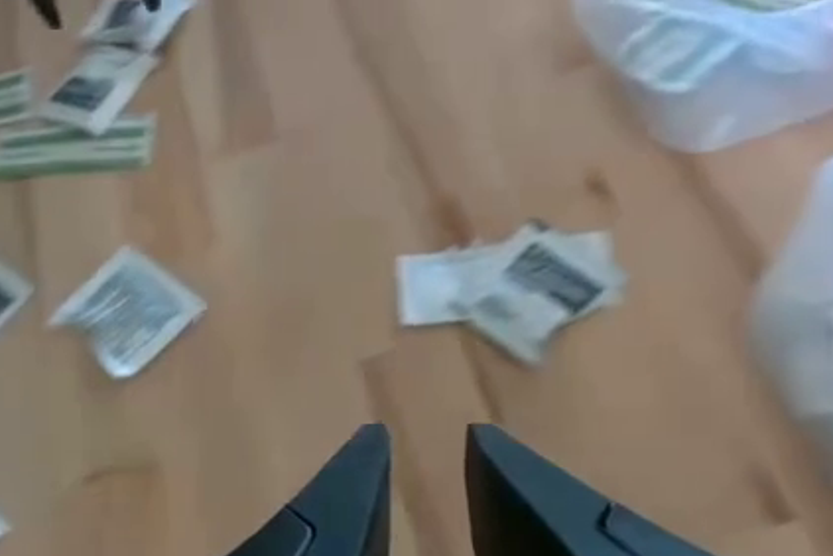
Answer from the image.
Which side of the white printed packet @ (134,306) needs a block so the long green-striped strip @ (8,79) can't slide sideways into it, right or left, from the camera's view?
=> Left
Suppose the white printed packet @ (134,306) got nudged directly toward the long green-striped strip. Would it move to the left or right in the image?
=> Left
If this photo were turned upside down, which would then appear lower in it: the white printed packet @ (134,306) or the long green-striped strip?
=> The long green-striped strip
